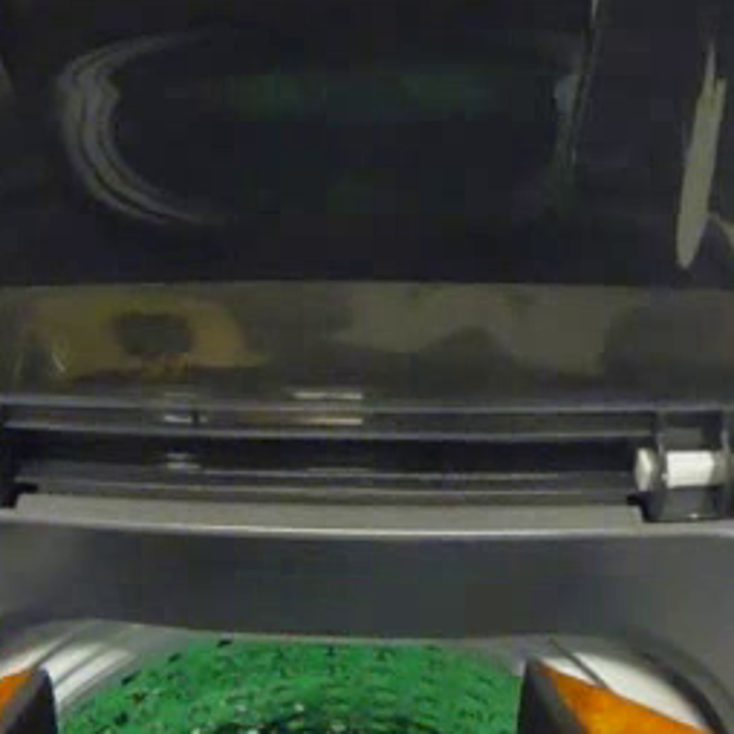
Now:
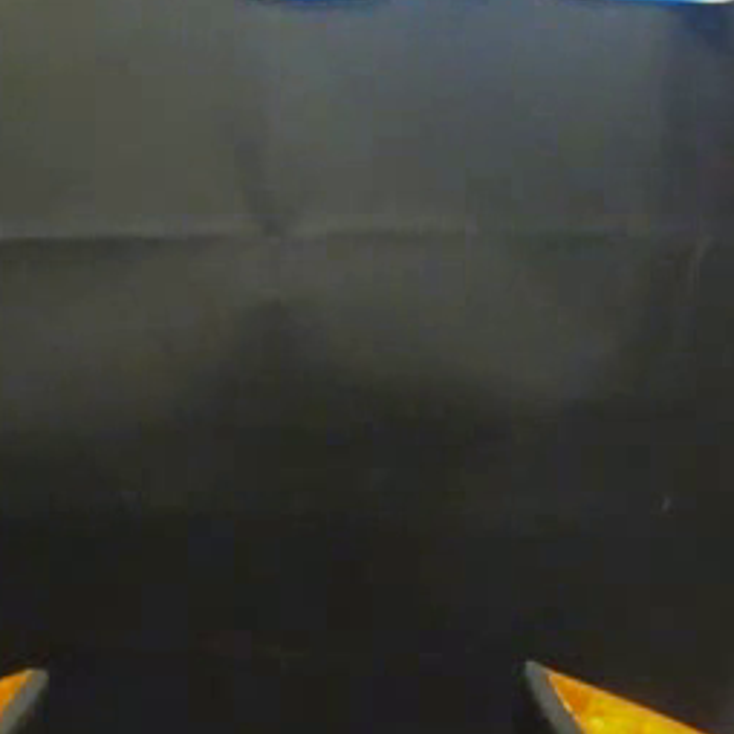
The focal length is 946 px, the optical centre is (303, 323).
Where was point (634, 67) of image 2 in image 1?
out of view
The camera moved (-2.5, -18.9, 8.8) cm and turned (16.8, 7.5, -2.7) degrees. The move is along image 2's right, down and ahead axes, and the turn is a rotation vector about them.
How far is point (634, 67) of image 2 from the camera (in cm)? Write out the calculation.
Same point in image 1: out of view, so can't triangulate
Depth by eye ≈ 61.6 cm
